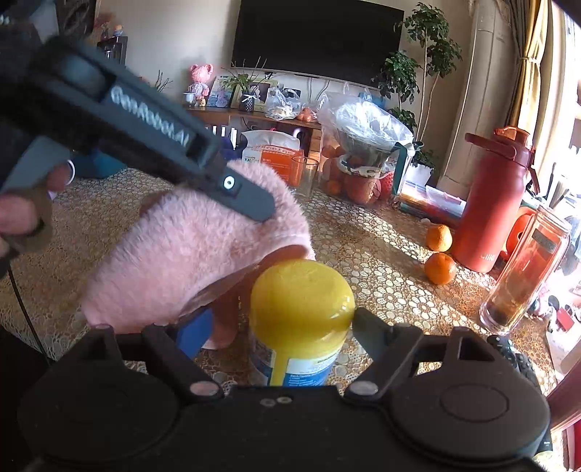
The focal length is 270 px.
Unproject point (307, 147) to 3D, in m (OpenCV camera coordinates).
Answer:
(0.149, -0.680, 1.748)

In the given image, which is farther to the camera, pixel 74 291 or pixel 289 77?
pixel 289 77

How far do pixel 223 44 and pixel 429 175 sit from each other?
6.192 ft

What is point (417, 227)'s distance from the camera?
1.712 ft

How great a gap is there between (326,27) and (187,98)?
121.7 centimetres

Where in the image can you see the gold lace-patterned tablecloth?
[381,261]

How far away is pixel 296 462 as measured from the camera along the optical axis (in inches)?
1.43

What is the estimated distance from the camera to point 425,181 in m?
1.607

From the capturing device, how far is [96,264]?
0.287m

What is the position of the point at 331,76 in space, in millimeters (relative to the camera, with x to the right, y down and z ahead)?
(317, -1186, 1584)

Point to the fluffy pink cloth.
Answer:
(196, 251)

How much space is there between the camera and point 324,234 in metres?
0.432

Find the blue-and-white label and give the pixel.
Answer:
(311, 368)

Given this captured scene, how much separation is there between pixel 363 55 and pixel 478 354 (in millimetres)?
1960

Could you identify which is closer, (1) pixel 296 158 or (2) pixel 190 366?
(2) pixel 190 366

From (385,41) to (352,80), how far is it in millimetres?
393

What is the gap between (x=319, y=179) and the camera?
61.7cm

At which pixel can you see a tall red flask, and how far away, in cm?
(490, 203), 35.5 cm

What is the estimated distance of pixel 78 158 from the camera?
44.8cm

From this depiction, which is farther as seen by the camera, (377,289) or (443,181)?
(443,181)

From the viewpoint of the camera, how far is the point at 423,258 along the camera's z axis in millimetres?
419
